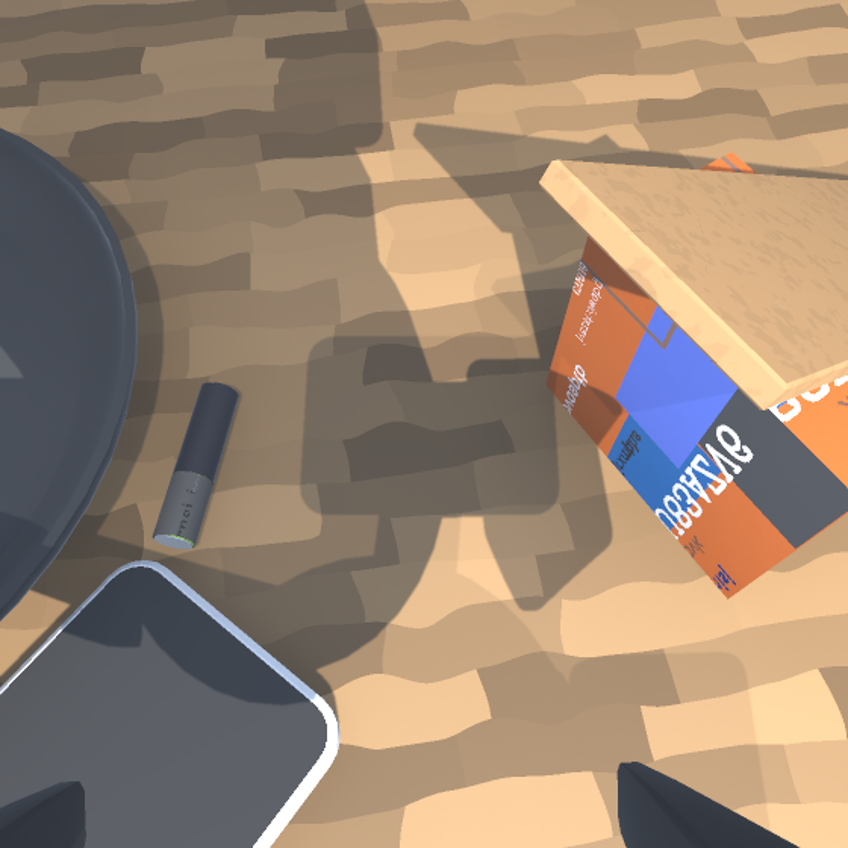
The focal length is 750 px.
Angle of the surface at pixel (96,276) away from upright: 52 degrees
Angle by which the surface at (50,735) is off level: 0 degrees
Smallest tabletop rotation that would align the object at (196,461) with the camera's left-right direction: 82 degrees
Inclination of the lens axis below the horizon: 62 degrees
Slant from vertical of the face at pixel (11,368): 90 degrees
